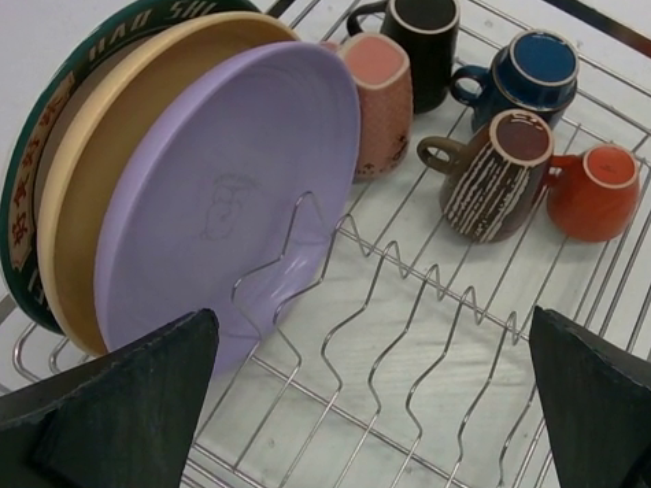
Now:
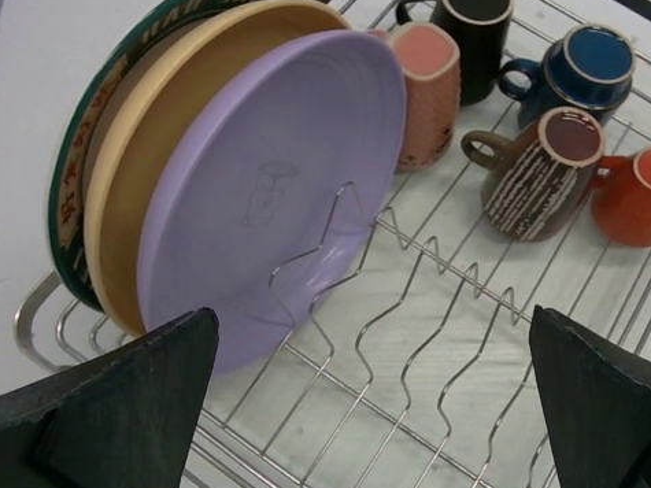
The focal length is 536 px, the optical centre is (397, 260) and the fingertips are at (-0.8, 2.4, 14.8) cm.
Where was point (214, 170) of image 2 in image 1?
[169, 184]
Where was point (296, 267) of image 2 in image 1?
[259, 279]
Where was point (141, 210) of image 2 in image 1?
[95, 230]
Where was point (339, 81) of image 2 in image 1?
[291, 92]
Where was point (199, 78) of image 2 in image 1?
[150, 94]
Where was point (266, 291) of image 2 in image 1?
[229, 304]
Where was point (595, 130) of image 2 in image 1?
[543, 131]
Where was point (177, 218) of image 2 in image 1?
[132, 235]
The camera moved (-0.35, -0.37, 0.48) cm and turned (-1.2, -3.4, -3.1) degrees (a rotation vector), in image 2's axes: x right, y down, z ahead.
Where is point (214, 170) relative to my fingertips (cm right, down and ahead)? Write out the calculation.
In image 1: (169, 184)
Lens distortion: small
Without the rotation = (169, 184) rotated by (1.2, 3.4, 3.1) degrees = (210, 163)
Shift in y = 163 − 170 = -7 px, too small to triangulate
Depth by eye ≈ 23.0 cm
Right of the camera = (x − centre x) × depth ÷ focal length = (214 − 397) × 23.0 ÷ 536 = -7.9 cm
Down from the camera = (y − centre y) × depth ÷ focal length = (170 − 260) × 23.0 ÷ 536 = -3.9 cm
From the fingertips = (right, down, depth) − fingertips = (-7.9, -3.9, 23.0) − (-0.8, 2.4, 14.8) = (-7.1, -6.3, 8.2) cm
Would the fingertips close on that exact spot? no
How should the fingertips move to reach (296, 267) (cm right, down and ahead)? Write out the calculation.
In image 1: (259, 279)
Lens distortion: small
Without the rotation = (259, 279) rotated by (1.2, 3.4, 3.1) degrees = (292, 261)
Shift in y = 261 − 267 = -6 px, too small to triangulate
Depth by eye ≈ 33.4 cm
Right of the camera = (x − centre x) × depth ÷ focal length = (296 − 397) × 33.4 ÷ 536 = -6.3 cm
Down from the camera = (y − centre y) × depth ÷ focal length = (267 − 260) × 33.4 ÷ 536 = 0.4 cm
From the fingertips = (right, down, depth) − fingertips = (-6.3, 0.4, 33.4) − (-0.8, 2.4, 14.8) = (-5.5, -2.0, 18.6) cm
Would the fingertips close on that exact spot? no
